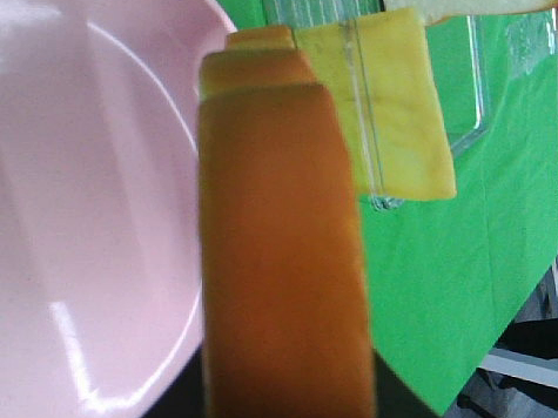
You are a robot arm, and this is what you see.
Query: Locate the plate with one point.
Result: (25, 189)
